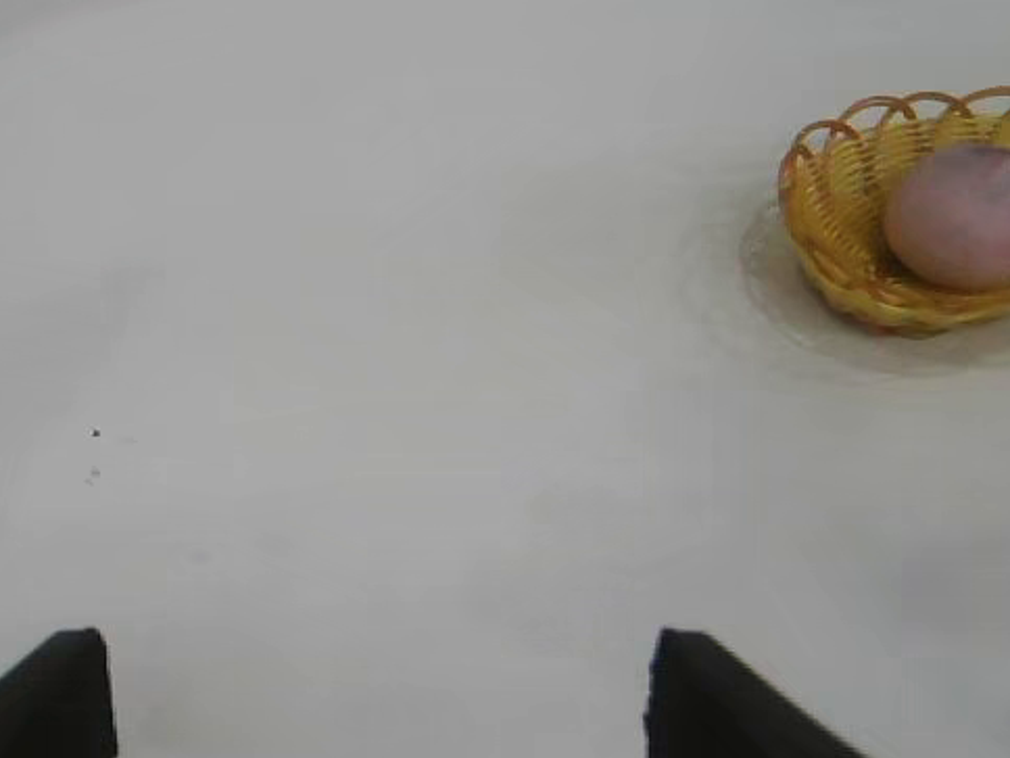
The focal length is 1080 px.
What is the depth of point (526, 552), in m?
0.400
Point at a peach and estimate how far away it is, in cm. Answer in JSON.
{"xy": [965, 214], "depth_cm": 42.9}
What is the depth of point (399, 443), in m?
0.432
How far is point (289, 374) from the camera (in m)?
0.454
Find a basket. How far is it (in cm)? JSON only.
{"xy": [837, 241], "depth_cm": 46.4}
